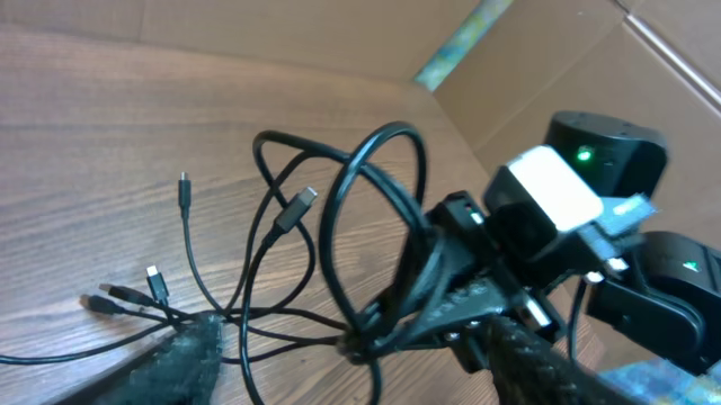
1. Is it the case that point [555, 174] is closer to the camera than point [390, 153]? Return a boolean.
True
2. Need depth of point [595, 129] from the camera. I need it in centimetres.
21.7
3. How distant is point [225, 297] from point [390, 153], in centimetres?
45.2
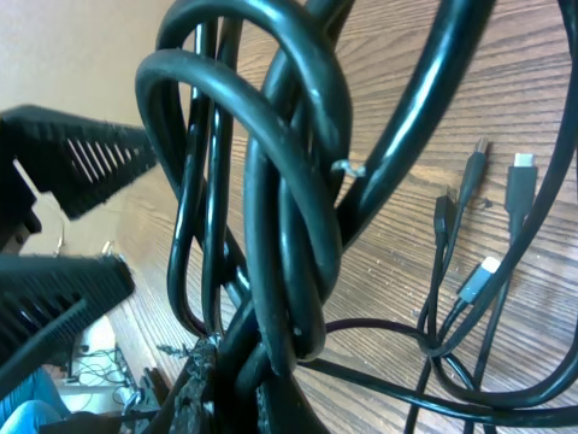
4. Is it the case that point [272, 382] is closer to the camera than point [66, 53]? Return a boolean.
True
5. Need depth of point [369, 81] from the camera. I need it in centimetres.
38.7
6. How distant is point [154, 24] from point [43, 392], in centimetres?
163.6
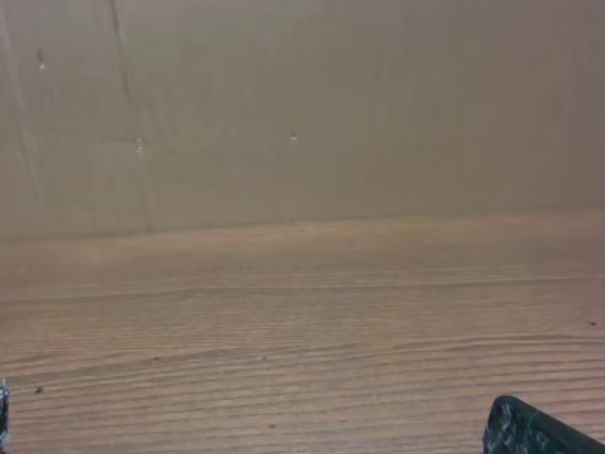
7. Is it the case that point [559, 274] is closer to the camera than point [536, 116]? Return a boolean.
True
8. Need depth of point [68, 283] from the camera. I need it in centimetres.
51.0
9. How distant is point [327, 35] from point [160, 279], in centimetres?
32.6
